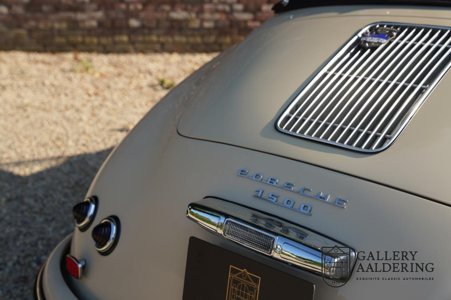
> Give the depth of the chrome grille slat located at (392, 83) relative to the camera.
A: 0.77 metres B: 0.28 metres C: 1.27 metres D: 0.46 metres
C: 1.27 metres
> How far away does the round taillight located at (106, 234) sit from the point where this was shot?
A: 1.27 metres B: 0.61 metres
A: 1.27 metres
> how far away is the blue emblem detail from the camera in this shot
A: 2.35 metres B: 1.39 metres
B: 1.39 metres
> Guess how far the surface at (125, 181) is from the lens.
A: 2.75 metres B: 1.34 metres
B: 1.34 metres
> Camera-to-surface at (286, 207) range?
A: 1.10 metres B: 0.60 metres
A: 1.10 metres
